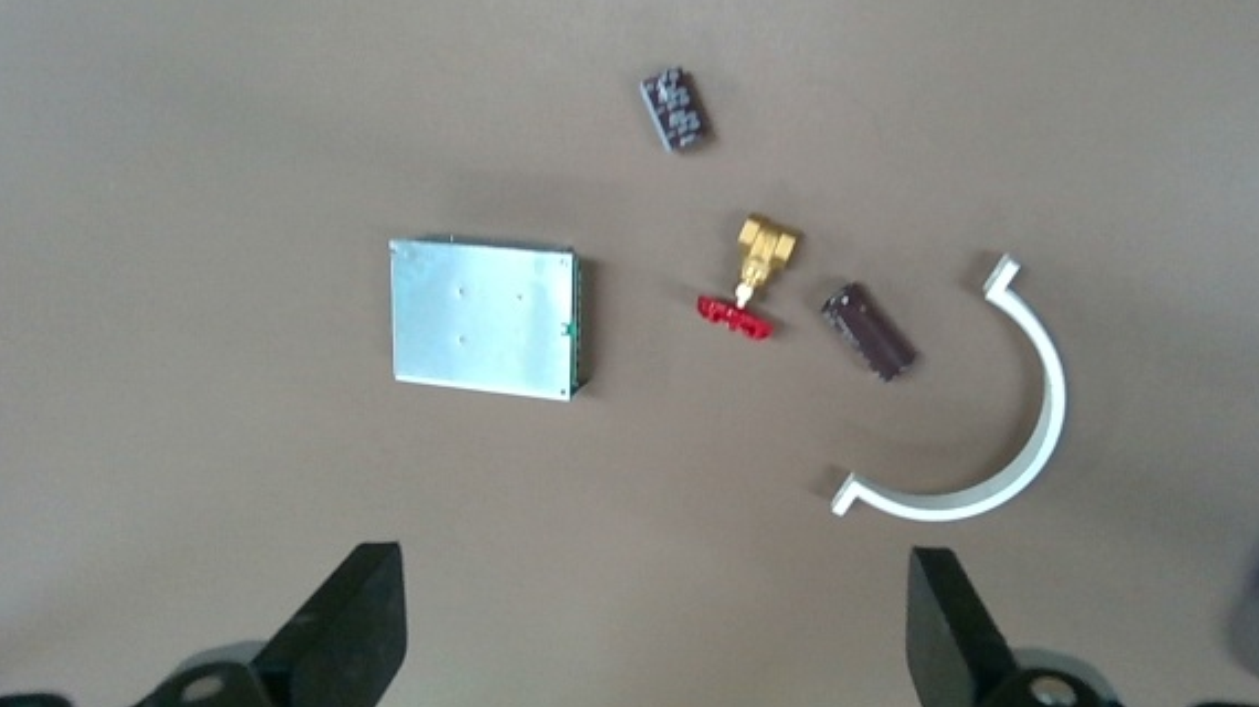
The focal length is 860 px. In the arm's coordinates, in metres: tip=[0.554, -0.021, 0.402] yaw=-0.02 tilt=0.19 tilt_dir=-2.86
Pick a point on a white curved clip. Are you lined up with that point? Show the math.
White curved clip: pixel (990, 493)
Spot straight below the gripper: (808, 275)
Offset right in the picture ≈ 0.118 m
Offset up in the picture ≈ -0.137 m
Picture right, in the arm's axes = (cos(yaw), sin(yaw)) = (cos(-0.02), sin(-0.02)) = (1.000, -0.020)
Picture up, in the arm's axes = (-sin(yaw), cos(yaw)) = (0.020, 1.000)
Move = offset right · picture right + offset up · picture up = 0.118 · (1.000, -0.020) + (-0.137) · (0.020, 1.000) = (0.115, -0.139) m
Target = tip + move = (0.554, -0.021) + (0.115, -0.139) = (0.669, -0.160) m
Distance to move = √(0.115² + (-0.139)²) = 0.180 m
Lined up (within 0.02 m)? 0.180 ≥ 0.02, so no
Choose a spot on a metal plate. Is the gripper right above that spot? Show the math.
Metal plate: pixel (484, 310)
Spot straight below the gripper: (808, 275)
Offset right in the picture ≈ -0.212 m
Offset up in the picture ≈ -0.021 m
Picture right, in the arm's axes = (cos(yaw), sin(yaw)) = (cos(-0.02), sin(-0.02)) = (1.000, -0.020)
Picture up, in the arm's axes = (-sin(yaw), cos(yaw)) = (0.020, 1.000)
Move = offset right · picture right + offset up · picture up = -0.212 · (1.000, -0.020) + (-0.021) · (0.020, 1.000) = (-0.212, -0.017) m
Target = tip + move = (0.554, -0.021) + (-0.212, -0.017) = (0.342, -0.038) m
Distance to move = √((-0.212)² + (-0.017)²) = 0.213 m
Lined up (within 0.02 m)? 0.213 ≥ 0.02, so no
